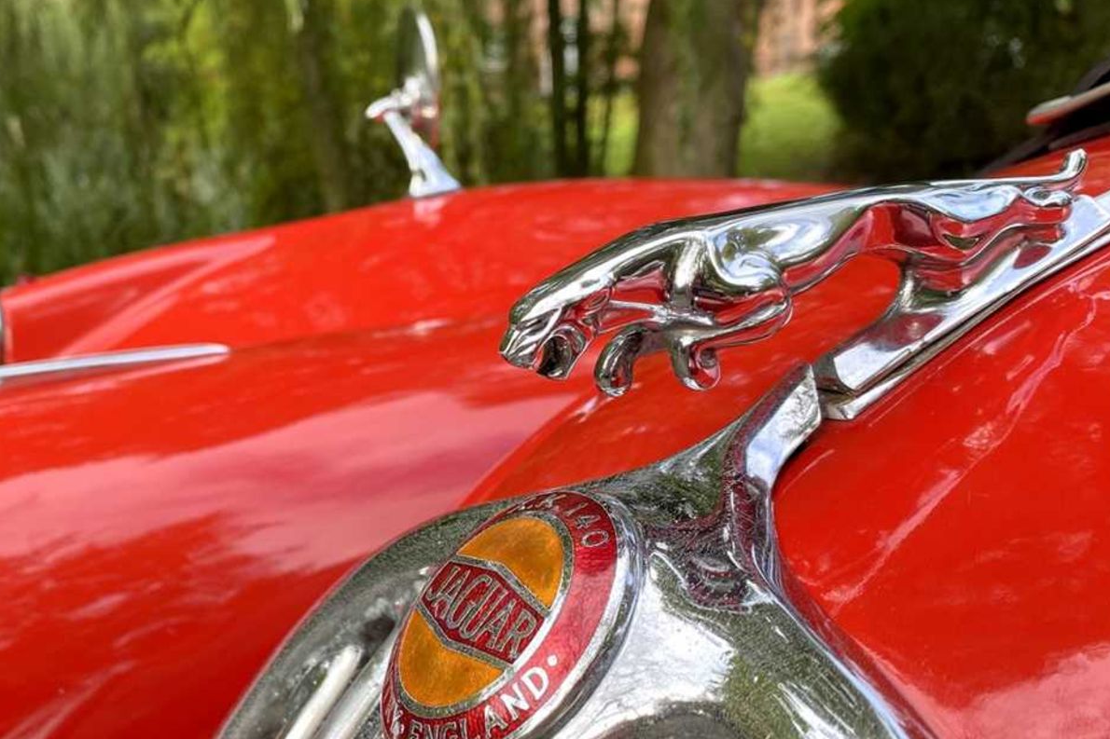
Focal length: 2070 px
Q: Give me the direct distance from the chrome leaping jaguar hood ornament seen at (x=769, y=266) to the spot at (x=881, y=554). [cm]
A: 6.8 centimetres
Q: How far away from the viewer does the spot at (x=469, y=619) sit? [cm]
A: 46.2 centimetres
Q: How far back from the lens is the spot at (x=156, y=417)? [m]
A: 0.647 metres
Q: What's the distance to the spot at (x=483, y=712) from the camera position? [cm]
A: 44.9 centimetres
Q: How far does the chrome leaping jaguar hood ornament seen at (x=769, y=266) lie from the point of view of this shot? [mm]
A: 453 millimetres
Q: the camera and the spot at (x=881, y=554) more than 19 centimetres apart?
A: yes
